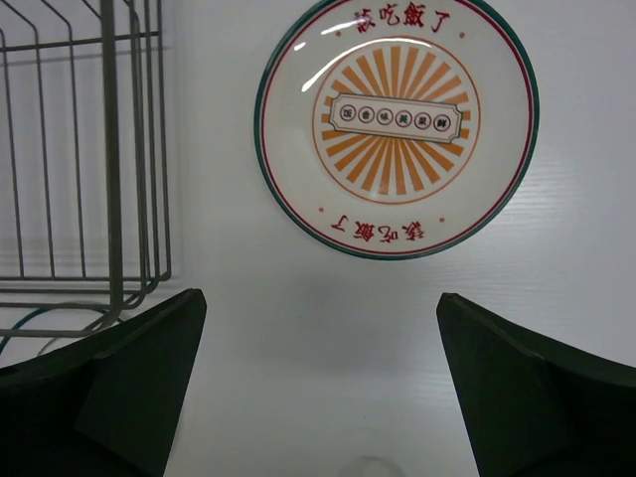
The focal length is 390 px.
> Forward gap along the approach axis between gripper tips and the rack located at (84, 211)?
Around 16.4 cm.
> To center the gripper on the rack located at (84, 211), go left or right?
Left.
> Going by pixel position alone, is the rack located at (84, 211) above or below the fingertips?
Above.
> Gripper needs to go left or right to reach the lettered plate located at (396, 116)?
Right.
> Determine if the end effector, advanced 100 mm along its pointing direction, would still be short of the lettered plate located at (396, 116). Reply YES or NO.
YES.
